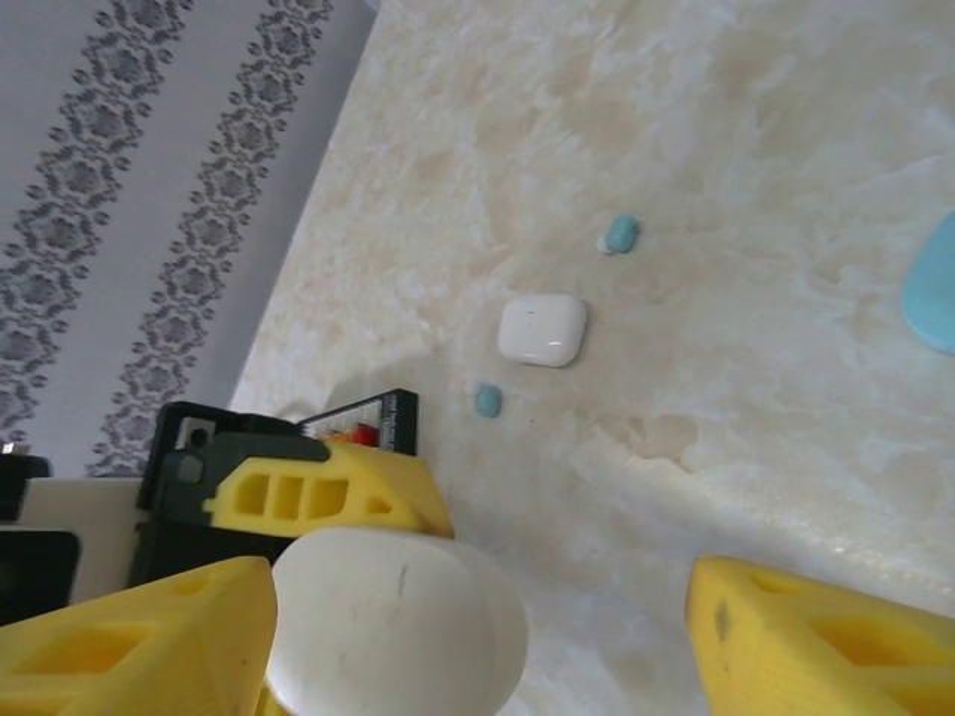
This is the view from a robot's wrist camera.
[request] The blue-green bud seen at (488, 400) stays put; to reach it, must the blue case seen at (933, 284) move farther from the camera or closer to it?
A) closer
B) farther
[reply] B
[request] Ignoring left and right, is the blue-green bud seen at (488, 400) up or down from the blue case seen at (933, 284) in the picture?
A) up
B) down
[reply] B
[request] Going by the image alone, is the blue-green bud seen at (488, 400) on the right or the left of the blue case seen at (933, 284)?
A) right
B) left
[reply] B
